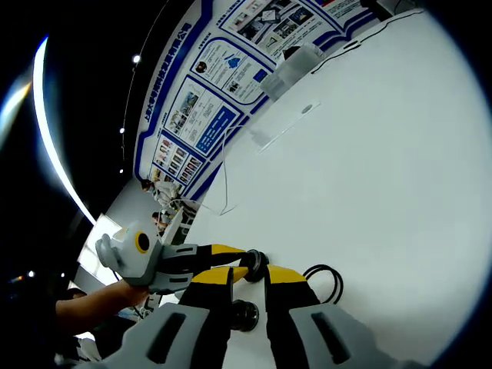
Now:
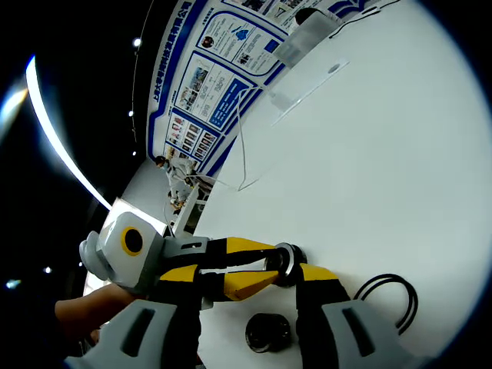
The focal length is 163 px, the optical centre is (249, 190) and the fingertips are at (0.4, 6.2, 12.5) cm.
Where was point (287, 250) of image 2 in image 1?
[254, 254]
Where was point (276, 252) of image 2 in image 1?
[246, 255]
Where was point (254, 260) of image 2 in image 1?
[232, 260]
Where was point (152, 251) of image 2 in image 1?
[154, 252]
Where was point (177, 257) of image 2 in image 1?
[174, 258]
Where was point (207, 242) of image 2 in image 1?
[197, 247]
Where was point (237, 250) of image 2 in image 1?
[219, 252]
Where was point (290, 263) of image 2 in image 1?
[257, 262]
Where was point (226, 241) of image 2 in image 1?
[211, 247]
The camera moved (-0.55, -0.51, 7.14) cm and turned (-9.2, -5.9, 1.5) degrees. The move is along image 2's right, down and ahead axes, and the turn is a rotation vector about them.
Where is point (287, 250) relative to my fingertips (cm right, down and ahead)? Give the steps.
Match in image 1: (254, 254)
Lens distortion: small
With the camera's turn undone = (254, 254) rotated by (9.2, 5.9, -1.5) degrees = (272, 225)
Shift in y = 225 - 250 = -25 px
Pixels from centre = 225 - 190 = 35 px
Depth = (focal length * move down - pixels from centre * move ahead) / shift = (163 * (-0.51) - 35 * 7.14) / (-25) = (-83.13 - 249.9) / (-25) = -333.03 / (-25) = 13.3 cm
Right of the camera ~ 3.3 cm
Down from the camera ~ 5.3 cm
From the fingertips = (right, down, depth) - fingertips = (3.3, 5.3, 13.3) - (0.4, 6.2, 12.5) = (2.9, -0.9, 0.8) cm
Between the fingers? maybe
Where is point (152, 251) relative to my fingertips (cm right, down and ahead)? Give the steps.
Match in image 1: (154, 252)
Lens distortion: large, but it has little effect on this depth
With the camera's turn undone = (154, 252) rotated by (9.2, 5.9, -1.5) degrees = (180, 223)
Shift in x = 180 - 152 = 28 px
Pixels from centre = 180 - 249 = -69 px
Depth = (focal length * move right - pixels from centre * move ahead) / shift = (163 * (-0.55) - (-69) * 7.14) / 28 = (-89.65 - (-492.66)) / 28 = 403.01 / 28 = 14.4 cm
Right of the camera ~ -10.4 cm
Down from the camera ~ 6.6 cm
From the fingertips = (right, down, depth) - fingertips = (-10.4, 6.6, 14.4) - (0.4, 6.2, 12.5) = (-10.8, 0.4, 1.9) cm
Between the fingers? no
